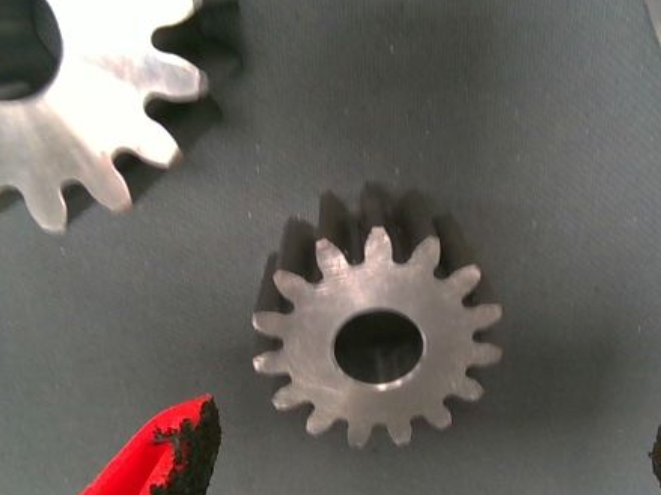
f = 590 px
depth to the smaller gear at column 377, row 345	10.6 cm
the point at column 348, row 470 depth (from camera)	14.2 cm
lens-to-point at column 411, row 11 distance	10.2 cm
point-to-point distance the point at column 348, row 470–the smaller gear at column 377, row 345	5.2 cm
